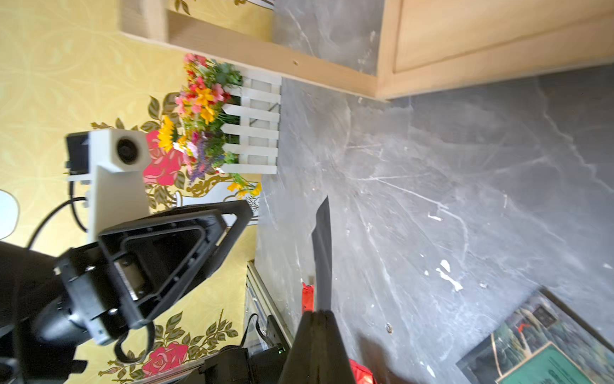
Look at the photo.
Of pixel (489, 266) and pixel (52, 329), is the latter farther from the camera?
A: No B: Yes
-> B
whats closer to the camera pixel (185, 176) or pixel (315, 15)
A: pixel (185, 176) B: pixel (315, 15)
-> B
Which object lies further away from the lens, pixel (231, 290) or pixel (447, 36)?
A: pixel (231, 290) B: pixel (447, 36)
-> A
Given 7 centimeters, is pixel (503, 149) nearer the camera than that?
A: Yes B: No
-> B
